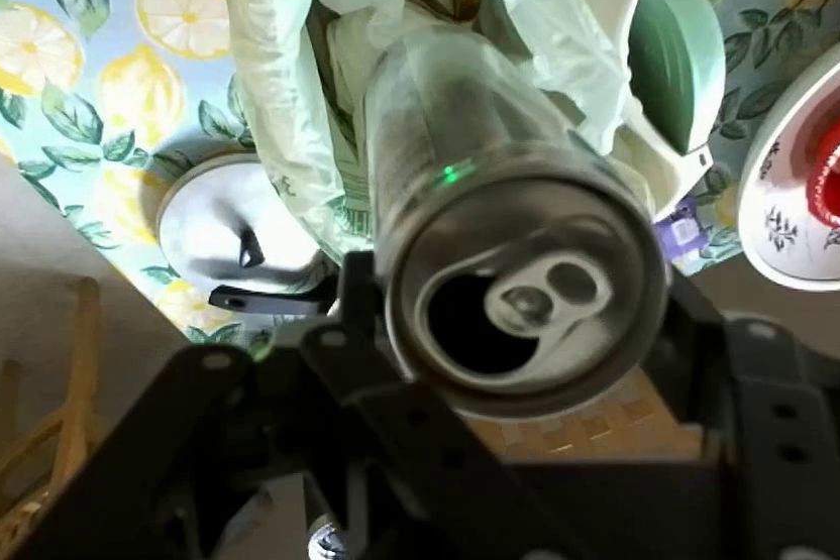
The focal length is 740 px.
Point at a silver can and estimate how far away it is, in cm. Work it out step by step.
Position in the image: (520, 263)
Opposite edges: (374, 241), (633, 200)
Size in pixels = sqrt((633 - 374)^2 + (241 - 200)^2) = 262 px
Physical size: about 4.8 cm
Depth = focal length * physical size / size in pixels = 740 * 4.8 / 262 = 13.6 cm
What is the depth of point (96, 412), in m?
1.290
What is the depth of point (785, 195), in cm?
73.5
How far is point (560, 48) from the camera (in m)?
0.332
